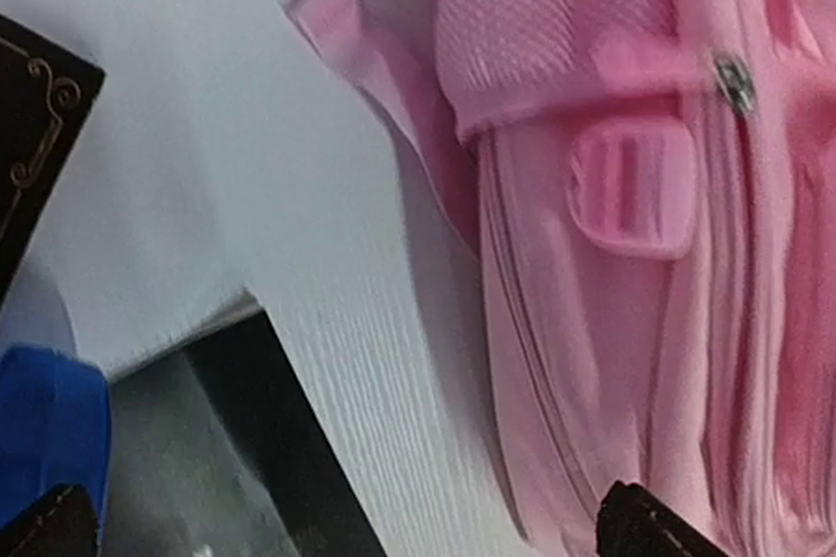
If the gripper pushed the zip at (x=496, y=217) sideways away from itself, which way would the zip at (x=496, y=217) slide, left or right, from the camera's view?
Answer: Right
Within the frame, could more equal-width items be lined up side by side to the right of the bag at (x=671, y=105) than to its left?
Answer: No
